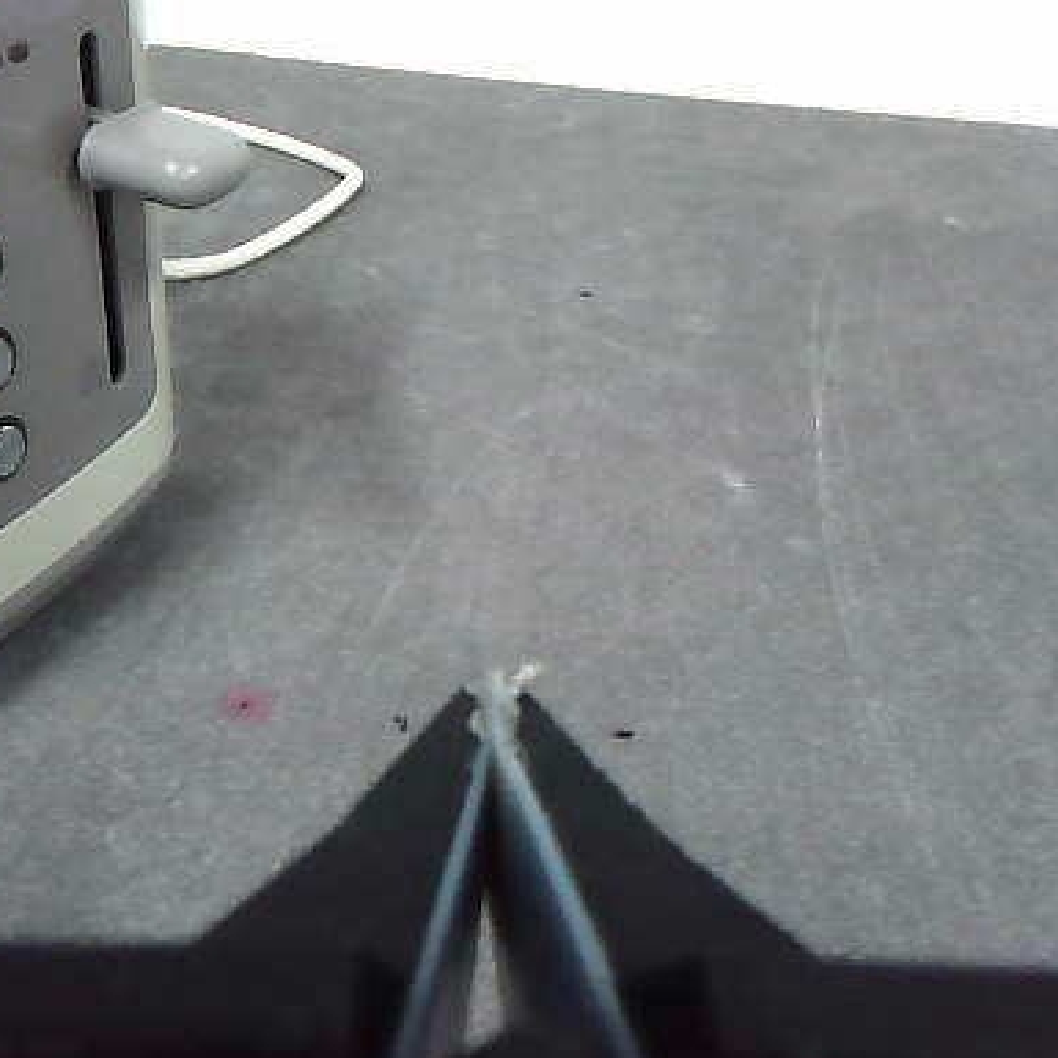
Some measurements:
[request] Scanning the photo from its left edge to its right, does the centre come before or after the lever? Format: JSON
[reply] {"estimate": "after"}
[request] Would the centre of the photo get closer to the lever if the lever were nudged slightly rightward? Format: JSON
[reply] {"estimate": "yes"}
